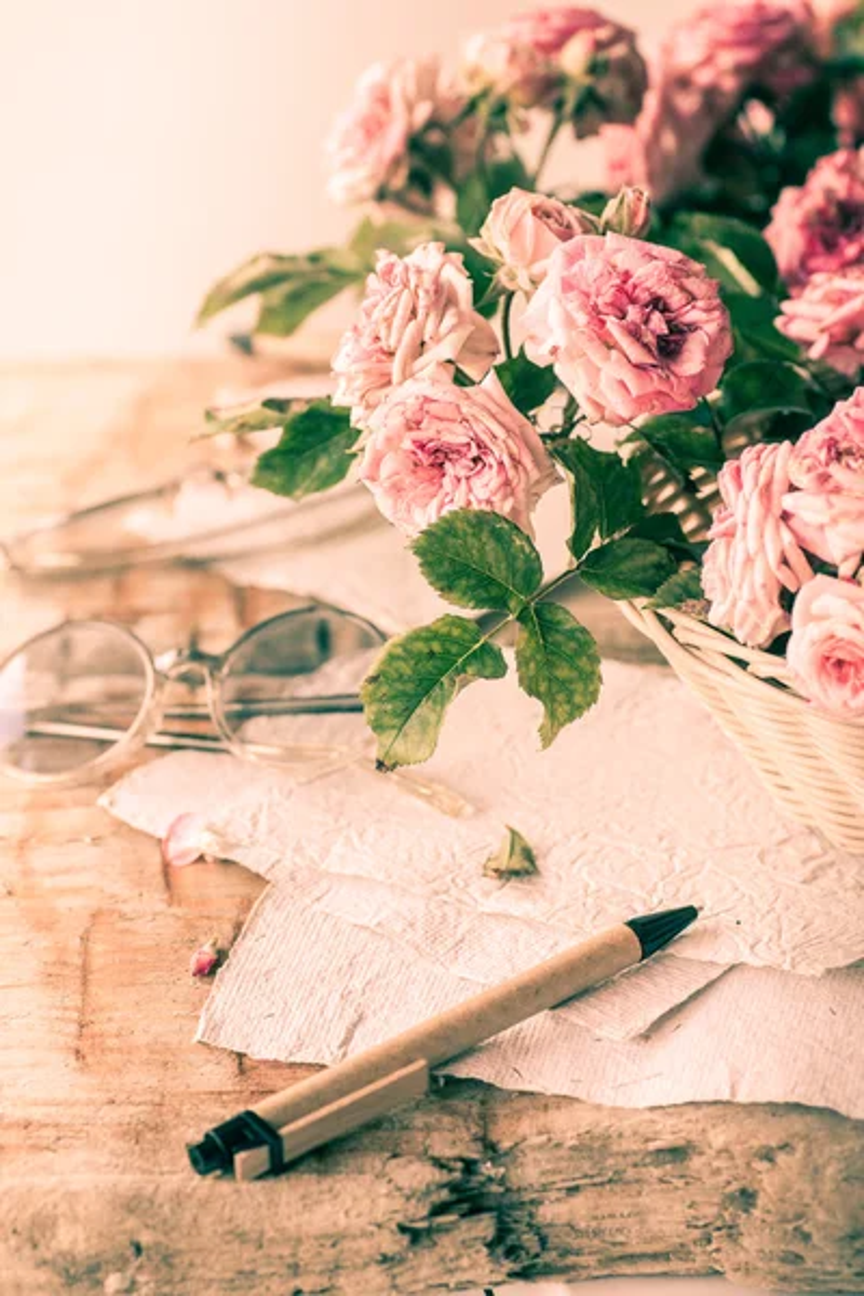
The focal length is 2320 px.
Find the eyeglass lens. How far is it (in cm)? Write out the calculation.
Position in the image: (299, 681)
Endpoints: (232, 741), (368, 625)
Span in the image = √((368 − 232)² + (741 − 625)²) = 179 px
Physical span ≈ 5.1 cm
Depth = focal length × physical span ÷ span in the image = 2320 × 5.1 ÷ 179 = 66.1 cm
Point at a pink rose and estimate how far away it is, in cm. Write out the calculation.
Position in the image: (629, 327)
Endpoints: (541, 286), (722, 370)
Span in the image = √((722 − 541)² + (370 − 286)²) = 200 px
Physical span ≈ 4.4 cm
Depth = focal length × physical span ÷ span in the image = 2320 × 4.4 ÷ 200 = 51.0 cm
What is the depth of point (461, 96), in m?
0.723
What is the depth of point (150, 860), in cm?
59.4
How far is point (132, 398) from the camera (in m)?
0.885
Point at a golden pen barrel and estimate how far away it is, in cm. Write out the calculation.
Position in the image: (452, 1029)
Endpoints: (236, 1158), (638, 938)
Span in the image = √((638 − 236)² + (1158 − 938)²) = 458 px
Physical span ≈ 10.2 cm
Depth = focal length × physical span ÷ span in the image = 2320 × 10.2 ÷ 458 = 51.7 cm
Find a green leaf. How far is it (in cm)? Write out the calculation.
Position in the image: (279, 277)
Endpoints: (206, 297), (351, 260)
Span in the image = √((351 − 206)² + (297 − 260)²) = 150 px
Physical span ≈ 4.7 cm
Depth = focal length × physical span ÷ span in the image = 2320 × 4.7 ÷ 150 = 72.7 cm
